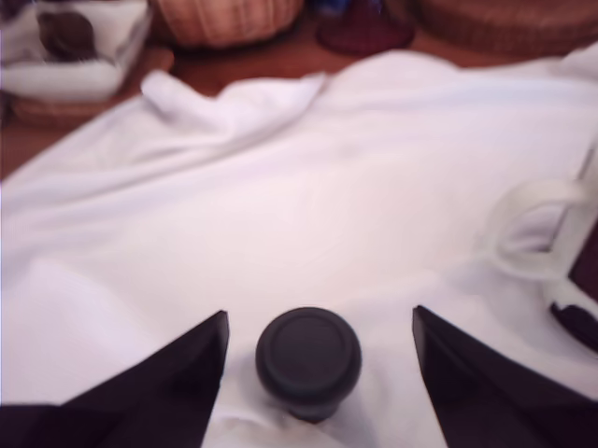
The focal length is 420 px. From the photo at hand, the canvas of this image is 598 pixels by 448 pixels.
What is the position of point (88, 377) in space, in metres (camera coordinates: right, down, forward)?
(-0.088, 0.064, 0.175)

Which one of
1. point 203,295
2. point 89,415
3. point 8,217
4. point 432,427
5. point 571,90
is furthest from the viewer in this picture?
point 571,90

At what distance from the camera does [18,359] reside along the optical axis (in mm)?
182

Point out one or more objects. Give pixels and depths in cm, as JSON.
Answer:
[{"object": "grey capsule", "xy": [308, 362], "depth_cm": 14.2}]

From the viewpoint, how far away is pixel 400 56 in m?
0.325

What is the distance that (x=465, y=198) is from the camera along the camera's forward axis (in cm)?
23.8

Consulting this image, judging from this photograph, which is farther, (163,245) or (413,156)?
(413,156)

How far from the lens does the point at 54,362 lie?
181 millimetres

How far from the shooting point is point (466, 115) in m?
0.292

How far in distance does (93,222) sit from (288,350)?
0.146 metres

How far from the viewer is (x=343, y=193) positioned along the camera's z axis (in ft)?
0.809

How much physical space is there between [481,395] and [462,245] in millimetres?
135

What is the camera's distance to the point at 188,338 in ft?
0.360

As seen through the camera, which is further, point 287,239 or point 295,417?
point 287,239

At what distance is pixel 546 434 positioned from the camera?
6.9cm

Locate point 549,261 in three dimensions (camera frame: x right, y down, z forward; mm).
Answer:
(101, 16, 174)

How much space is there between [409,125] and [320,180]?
0.264 feet

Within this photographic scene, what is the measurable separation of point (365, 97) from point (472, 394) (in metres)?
0.250
